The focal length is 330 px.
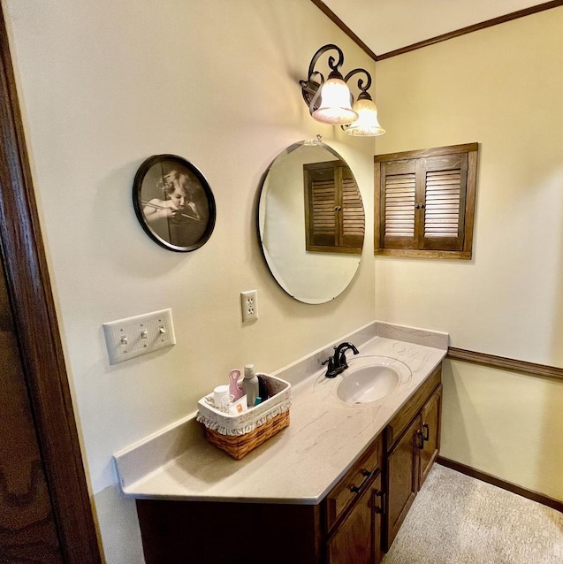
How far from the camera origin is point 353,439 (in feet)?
3.78

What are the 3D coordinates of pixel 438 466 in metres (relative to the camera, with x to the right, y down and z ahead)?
(1.01, 1.19, 2.11)

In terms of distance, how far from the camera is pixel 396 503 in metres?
1.52

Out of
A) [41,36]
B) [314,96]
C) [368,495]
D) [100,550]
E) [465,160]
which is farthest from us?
[465,160]

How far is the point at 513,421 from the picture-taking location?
71.9 inches

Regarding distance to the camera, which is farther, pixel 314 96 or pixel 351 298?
pixel 351 298

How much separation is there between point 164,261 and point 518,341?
5.95 feet

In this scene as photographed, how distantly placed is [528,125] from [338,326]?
4.43ft

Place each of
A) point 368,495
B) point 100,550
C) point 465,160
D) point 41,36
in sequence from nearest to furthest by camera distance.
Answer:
point 41,36 < point 100,550 < point 368,495 < point 465,160

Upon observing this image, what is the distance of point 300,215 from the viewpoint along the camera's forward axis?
1.57 m

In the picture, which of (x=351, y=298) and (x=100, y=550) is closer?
(x=100, y=550)

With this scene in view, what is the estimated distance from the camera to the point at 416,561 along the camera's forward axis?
1556 mm

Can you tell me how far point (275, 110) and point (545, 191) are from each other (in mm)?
1331

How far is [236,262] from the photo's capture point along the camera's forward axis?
4.08 feet

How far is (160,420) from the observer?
1059 mm

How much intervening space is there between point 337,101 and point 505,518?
226 centimetres

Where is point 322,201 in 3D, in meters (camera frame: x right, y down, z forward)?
(0.21, -0.42, 1.69)

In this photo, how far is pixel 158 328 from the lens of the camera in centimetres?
102

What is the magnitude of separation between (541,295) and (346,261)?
98 cm

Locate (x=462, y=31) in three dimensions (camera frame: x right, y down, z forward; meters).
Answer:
(0.92, -1.27, 1.66)

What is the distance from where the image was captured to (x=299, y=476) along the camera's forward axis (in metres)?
0.98

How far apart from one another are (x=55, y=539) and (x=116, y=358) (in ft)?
1.65

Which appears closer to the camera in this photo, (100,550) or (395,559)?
(100,550)
